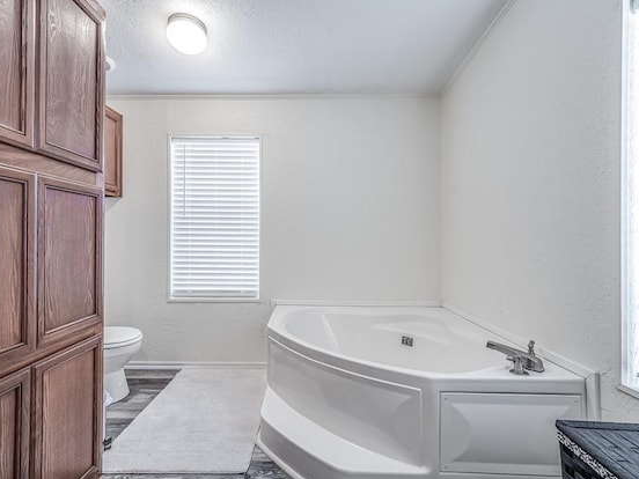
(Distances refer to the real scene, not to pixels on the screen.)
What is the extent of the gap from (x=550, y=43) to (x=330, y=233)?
1859mm

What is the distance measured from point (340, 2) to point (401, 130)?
1288 millimetres

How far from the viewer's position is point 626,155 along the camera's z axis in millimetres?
1219

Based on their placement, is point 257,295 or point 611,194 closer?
point 611,194

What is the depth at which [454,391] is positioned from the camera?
1.47 meters

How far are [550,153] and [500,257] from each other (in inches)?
26.0

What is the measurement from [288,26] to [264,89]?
835mm

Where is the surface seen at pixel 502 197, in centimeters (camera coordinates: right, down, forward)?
(104, -24, 200)

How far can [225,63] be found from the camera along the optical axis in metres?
2.42

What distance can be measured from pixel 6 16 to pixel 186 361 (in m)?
2.64

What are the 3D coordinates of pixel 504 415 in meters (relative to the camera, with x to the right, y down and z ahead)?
(0.76, 0.73, 1.46)

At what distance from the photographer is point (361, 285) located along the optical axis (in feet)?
9.72

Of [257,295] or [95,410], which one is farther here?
[257,295]

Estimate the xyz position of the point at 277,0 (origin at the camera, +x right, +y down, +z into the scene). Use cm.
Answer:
(-23, -130, 185)

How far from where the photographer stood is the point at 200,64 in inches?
95.4

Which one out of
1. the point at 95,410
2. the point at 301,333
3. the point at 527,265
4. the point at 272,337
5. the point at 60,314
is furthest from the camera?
the point at 301,333

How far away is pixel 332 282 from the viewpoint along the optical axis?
116 inches

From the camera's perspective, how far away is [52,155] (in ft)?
3.53

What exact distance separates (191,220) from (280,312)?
44.8 inches

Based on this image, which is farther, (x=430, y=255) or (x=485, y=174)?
(x=430, y=255)

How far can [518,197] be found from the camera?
186 cm

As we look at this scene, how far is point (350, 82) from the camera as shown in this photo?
2733 mm

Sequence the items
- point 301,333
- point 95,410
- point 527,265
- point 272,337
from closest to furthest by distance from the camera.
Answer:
point 95,410 < point 527,265 < point 272,337 < point 301,333
